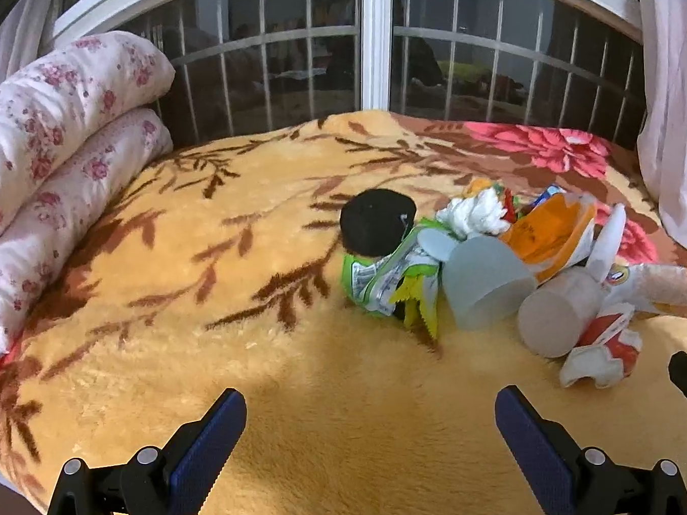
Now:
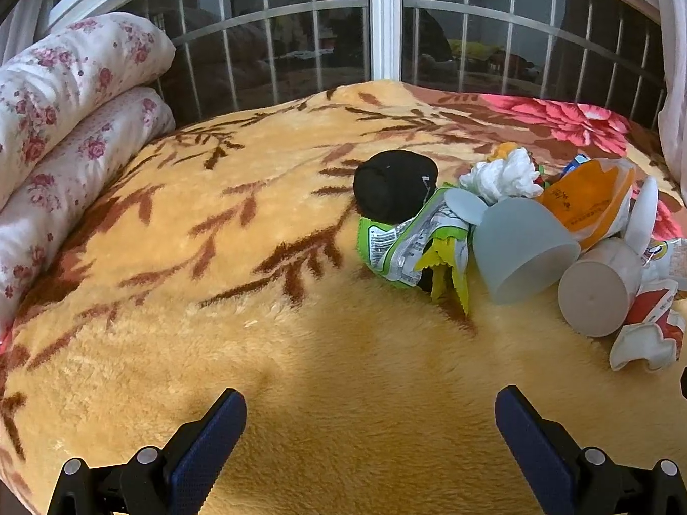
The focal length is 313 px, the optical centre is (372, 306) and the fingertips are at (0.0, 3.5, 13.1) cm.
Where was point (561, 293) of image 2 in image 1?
[520, 319]
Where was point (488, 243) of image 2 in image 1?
[456, 277]
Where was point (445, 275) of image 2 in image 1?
[415, 307]
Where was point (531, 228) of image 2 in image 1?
[492, 264]
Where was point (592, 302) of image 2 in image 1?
[547, 327]
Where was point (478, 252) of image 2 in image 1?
[446, 285]
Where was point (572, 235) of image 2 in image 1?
[531, 268]
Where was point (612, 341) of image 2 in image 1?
[563, 362]
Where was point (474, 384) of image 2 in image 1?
[438, 398]
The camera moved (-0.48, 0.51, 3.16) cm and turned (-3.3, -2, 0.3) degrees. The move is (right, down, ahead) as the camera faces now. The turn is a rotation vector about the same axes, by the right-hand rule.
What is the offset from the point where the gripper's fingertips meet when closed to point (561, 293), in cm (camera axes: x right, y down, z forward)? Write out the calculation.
Match in image 1: (520, 319)
Lens distortion: too large to triangulate
Depth ≈ 16.0 cm
Right of the camera ≈ 11.1 cm
Down from the camera ≈ -0.8 cm
Offset = (right, down, depth) − fingertips = (11.1, -0.8, 16.0) − (0.0, 3.5, 13.1) = (11.1, -4.3, 2.9) cm
Would closing now pinch that exact spot? no
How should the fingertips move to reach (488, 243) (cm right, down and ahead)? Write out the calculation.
Match in image 1: (456, 277)
Lens distortion: too large to triangulate
Depth ≈ 16.2 cm
Right of the camera ≈ 6.4 cm
Down from the camera ≈ -3.5 cm
Offset = (right, down, depth) − fingertips = (6.4, -3.5, 16.2) − (0.0, 3.5, 13.1) = (6.4, -7.0, 3.1) cm
Would closing now pinch that exact spot? no
